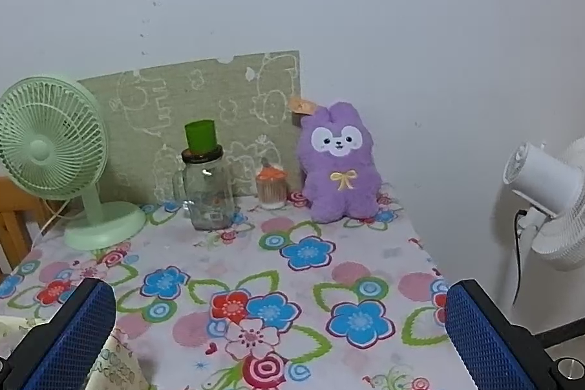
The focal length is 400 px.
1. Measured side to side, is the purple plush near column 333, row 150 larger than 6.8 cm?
yes
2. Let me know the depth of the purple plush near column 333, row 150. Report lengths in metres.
About 0.688 m.
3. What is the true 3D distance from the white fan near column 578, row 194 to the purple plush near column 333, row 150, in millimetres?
It comes to 497 mm.
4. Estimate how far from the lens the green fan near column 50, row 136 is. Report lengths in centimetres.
Its depth is about 54.4 cm.
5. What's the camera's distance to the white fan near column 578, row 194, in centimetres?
61.1 cm, roughly.
